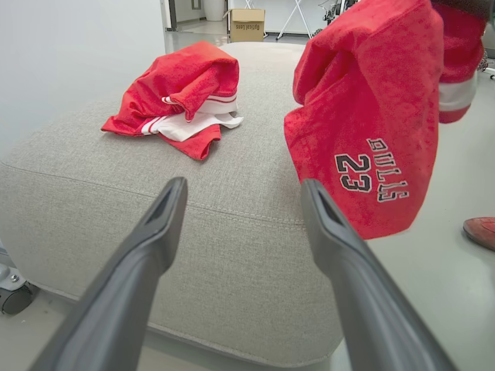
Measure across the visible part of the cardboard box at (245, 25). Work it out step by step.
Physical span ~ 37.6 cm
Endpoints: (230, 25), (264, 25)
Span in pixels = 264 - 230 = 34 px
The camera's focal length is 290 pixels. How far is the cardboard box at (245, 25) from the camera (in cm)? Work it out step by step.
Distance from the camera = focal length * physical span / span in pixels = 290 * 37.6 / 34 = 320.7 cm
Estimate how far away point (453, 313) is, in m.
0.549
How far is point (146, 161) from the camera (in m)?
0.360
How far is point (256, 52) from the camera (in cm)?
88.8
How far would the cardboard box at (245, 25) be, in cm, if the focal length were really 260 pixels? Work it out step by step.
Distance from the camera = focal length * physical span / span in pixels = 260 * 37.6 / 34 = 287.5 cm
